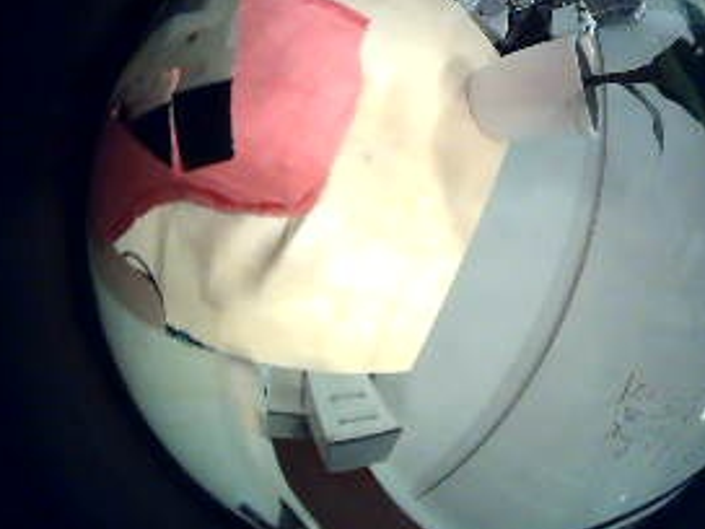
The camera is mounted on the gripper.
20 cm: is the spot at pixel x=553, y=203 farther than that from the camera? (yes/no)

Yes

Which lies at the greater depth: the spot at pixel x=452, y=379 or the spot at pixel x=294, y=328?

The spot at pixel x=452, y=379

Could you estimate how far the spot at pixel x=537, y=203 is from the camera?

50.2 cm

